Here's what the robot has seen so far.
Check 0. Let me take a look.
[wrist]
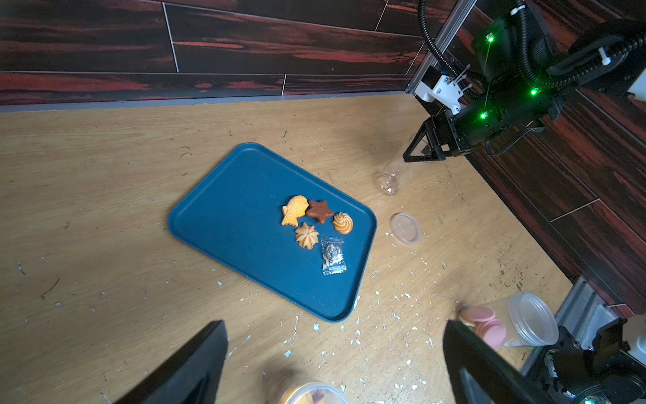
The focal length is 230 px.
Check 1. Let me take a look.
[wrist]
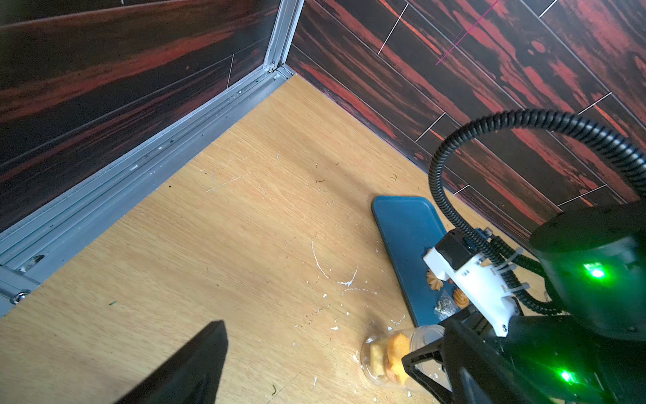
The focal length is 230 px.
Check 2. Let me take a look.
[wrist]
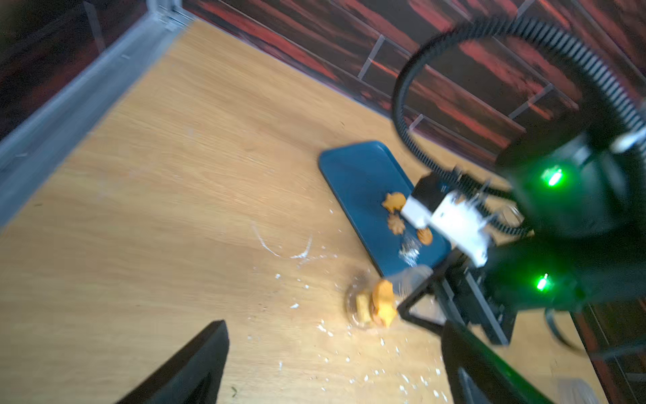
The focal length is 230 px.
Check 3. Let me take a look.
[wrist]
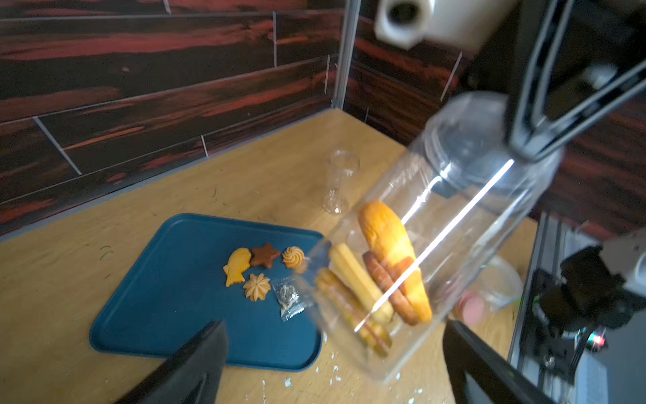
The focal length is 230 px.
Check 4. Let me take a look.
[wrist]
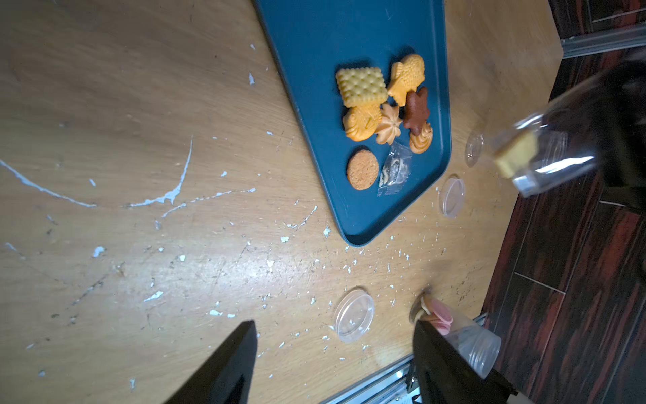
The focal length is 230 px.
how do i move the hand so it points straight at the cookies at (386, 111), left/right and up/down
Right: 6.1cm and up: 6.1cm.

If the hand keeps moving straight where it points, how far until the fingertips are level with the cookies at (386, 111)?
20.4cm.

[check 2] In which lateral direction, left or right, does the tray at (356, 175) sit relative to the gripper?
Right.

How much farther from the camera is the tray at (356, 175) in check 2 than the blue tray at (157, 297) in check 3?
15.2cm.

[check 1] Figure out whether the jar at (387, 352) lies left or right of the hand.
Right.

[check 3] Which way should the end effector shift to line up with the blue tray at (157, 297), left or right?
Left.

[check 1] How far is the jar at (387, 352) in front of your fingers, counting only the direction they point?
12.6cm.

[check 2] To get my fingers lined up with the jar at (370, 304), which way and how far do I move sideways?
Right: 5.5cm.

